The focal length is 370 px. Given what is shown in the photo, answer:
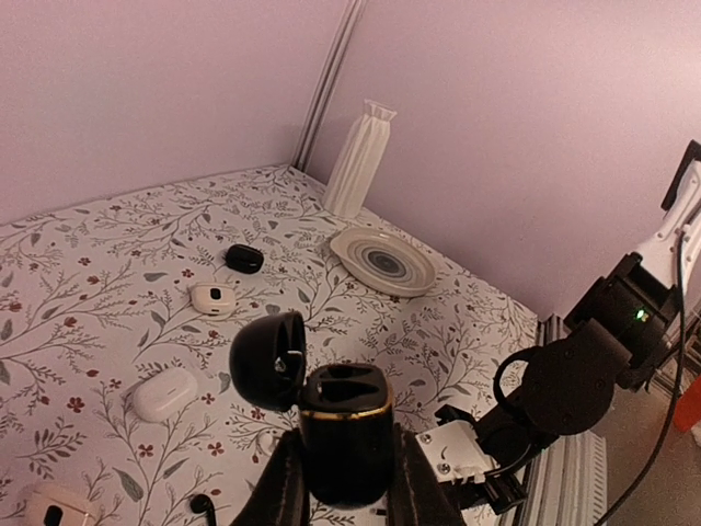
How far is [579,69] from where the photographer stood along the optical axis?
1.894 ft

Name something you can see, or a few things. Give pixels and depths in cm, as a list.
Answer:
- charging case (345, 427): 7.1 cm

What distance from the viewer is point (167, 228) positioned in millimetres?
524

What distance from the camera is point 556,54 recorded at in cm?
59.1

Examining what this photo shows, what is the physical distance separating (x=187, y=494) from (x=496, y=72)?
2.744ft

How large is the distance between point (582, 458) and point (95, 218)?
79.2 centimetres

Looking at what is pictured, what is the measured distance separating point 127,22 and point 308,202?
0.500 metres

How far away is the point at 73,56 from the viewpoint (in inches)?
13.97

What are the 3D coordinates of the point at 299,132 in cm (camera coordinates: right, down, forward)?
(-12.0, -31.7, 90.4)

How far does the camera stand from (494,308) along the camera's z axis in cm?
68.3

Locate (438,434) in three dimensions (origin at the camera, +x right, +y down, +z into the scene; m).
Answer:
(0.066, 0.127, 0.244)

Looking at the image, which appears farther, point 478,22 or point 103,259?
point 478,22

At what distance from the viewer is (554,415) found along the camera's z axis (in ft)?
0.593

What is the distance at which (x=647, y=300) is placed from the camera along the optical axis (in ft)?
0.725

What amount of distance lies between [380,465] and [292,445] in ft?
0.072

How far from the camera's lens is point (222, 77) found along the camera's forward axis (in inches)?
23.81

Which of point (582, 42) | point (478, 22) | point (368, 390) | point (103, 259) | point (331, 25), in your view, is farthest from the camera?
point (331, 25)
